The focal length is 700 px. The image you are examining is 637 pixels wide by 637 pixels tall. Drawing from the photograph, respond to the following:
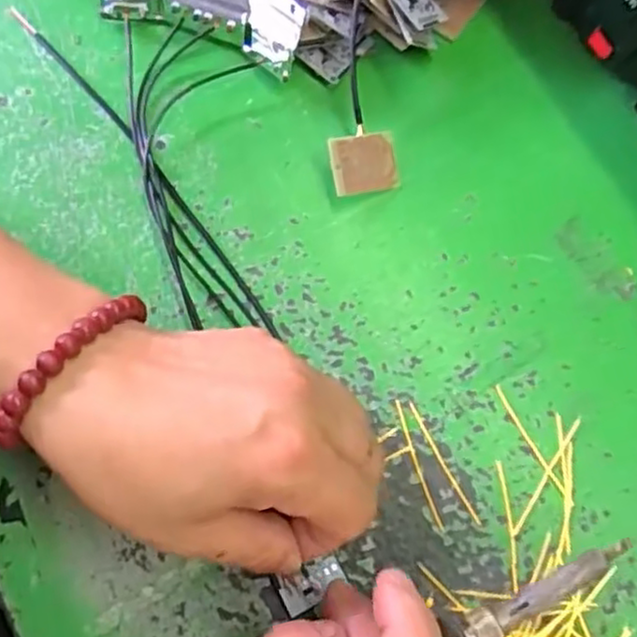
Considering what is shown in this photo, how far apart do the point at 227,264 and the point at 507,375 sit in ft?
0.417

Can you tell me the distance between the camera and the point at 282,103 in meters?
0.320

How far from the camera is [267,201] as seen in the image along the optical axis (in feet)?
1.014

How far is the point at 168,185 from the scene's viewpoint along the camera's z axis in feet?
1.010

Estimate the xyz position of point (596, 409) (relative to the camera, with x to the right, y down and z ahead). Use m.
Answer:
(0.115, 0.037, 0.299)

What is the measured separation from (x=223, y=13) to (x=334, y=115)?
0.069m

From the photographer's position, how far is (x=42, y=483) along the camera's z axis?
281 millimetres

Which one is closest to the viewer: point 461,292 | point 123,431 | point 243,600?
point 123,431

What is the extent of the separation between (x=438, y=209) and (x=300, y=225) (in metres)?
0.063

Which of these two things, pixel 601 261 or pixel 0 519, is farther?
pixel 601 261

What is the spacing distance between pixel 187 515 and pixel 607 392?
0.182 metres

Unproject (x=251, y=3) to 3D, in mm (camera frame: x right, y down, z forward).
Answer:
(-30, -142, 308)

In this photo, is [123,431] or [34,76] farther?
[34,76]

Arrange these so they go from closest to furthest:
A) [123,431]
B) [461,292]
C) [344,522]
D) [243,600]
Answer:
[123,431], [344,522], [243,600], [461,292]

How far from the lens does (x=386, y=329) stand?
0.300 m

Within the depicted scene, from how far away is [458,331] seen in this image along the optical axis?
30.3 centimetres

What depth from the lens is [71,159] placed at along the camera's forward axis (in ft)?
1.014

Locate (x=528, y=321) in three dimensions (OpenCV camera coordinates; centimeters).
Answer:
(9.0, 0.1, 30.5)

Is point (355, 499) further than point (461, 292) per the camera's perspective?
No

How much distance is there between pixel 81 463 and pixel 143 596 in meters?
0.089

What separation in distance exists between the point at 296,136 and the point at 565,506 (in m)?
0.193

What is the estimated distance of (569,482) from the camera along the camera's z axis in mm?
290

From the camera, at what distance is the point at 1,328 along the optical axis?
218 millimetres
